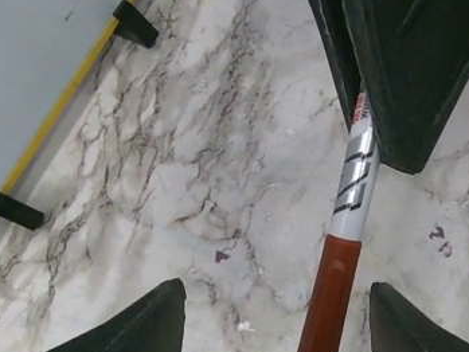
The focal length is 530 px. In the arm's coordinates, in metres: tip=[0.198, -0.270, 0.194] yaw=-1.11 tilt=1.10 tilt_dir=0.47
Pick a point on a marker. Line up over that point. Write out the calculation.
Marker: at (351, 173)
Where the gripper would land: (298, 323)
Offset right in the picture ≈ 0.021 m
Offset up in the picture ≈ 0.033 m
Picture right, in the arm's axes = (cos(yaw), sin(yaw)) = (cos(-1.11), sin(-1.11)) = (0.445, -0.896)
Picture up, in the arm's axes = (-sin(yaw), cos(yaw)) = (0.896, 0.445)
Move = offset right * picture right + offset up * picture up = 0.021 * (0.445, -0.896) + 0.033 * (0.896, 0.445) = (0.039, -0.004) m
Target = tip + move = (0.198, -0.270) + (0.039, -0.004) = (0.237, -0.274) m
Distance to move = sqrt(0.039^2 + (-0.004)^2) = 0.039 m
Lined up to begin with (within 0.02 m)? 0.039 >= 0.02, so no
